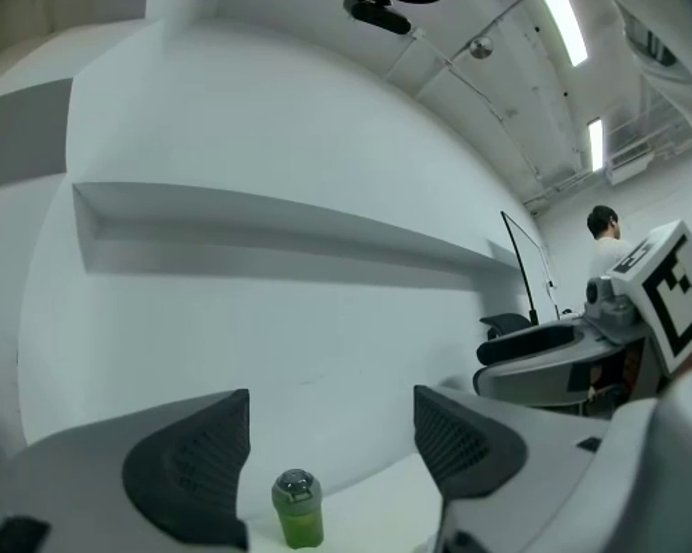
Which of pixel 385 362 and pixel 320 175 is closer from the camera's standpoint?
pixel 320 175

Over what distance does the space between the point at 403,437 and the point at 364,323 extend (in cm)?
43.2

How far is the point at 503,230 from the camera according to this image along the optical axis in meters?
1.269

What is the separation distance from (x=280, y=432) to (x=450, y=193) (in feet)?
3.847

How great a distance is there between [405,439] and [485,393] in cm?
68.1

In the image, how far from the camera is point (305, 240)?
648 millimetres

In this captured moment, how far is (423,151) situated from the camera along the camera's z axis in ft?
3.208

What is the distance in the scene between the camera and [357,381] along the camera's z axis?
1.923 ft

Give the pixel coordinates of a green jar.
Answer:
(299, 508)

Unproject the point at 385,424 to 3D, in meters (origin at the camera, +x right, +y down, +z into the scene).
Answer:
(0.132, 0.477, 0.578)

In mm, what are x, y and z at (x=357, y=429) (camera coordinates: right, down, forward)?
(39, 457, 531)

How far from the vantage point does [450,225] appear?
0.833 metres

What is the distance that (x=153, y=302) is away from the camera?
0.388 metres

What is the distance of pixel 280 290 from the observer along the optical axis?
1.842 ft

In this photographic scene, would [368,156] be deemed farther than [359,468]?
Yes

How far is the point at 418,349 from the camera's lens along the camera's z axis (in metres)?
0.744

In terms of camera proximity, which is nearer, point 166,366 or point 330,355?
point 166,366

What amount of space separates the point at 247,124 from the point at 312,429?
0.867 m
